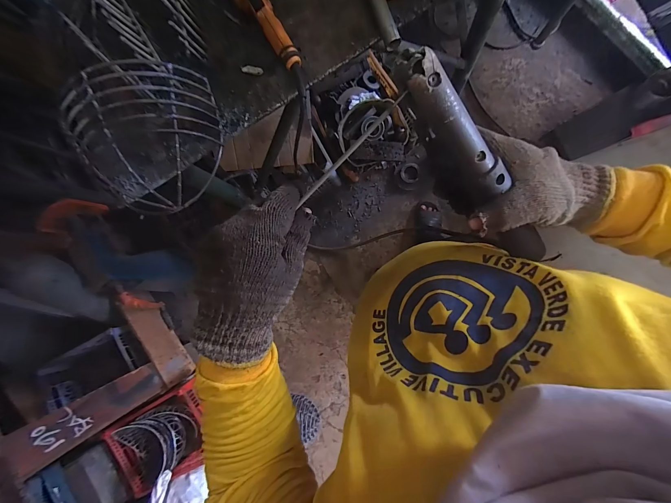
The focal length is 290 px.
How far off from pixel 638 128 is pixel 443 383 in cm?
118.2

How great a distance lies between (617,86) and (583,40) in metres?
0.227

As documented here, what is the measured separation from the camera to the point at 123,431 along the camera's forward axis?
1127mm

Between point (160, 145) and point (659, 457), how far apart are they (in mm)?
614

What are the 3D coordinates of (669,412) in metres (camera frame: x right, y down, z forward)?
(0.118, 0.057, 0.102)

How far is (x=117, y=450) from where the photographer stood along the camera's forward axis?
1.137 m

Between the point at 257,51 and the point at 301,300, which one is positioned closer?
the point at 257,51

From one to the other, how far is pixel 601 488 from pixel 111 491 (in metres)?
1.679

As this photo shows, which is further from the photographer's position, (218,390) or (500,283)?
(500,283)

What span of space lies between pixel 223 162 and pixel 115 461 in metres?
1.272

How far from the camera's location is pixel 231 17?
0.480 meters

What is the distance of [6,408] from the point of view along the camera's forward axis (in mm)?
1270

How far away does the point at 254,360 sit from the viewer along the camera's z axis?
9.60 inches

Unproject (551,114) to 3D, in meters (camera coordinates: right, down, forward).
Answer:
(0.887, -0.563, 1.179)

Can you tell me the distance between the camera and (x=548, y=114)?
1185mm

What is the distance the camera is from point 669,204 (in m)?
0.227

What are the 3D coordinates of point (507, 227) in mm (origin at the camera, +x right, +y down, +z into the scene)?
(147, -21, 245)

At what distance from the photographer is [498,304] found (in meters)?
0.255

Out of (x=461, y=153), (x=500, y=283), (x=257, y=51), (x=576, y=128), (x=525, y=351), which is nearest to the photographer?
(x=525, y=351)

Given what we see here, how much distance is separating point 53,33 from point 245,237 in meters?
0.700

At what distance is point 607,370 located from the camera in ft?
0.509

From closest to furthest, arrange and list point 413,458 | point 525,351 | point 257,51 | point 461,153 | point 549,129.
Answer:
point 413,458 → point 525,351 → point 461,153 → point 257,51 → point 549,129

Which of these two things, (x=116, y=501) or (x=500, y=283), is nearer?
(x=500, y=283)
